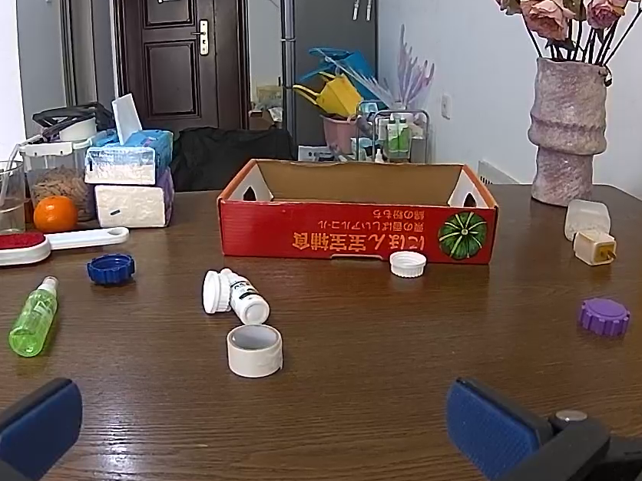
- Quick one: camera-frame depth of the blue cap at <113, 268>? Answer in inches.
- 24.8 in
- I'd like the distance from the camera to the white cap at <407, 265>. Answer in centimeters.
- 63.2 cm
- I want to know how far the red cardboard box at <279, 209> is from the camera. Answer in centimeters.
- 67.0 cm
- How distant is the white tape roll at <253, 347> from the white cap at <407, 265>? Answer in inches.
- 9.1 in
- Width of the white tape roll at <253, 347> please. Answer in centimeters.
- 4.4 cm
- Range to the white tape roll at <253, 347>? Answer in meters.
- 0.488 m
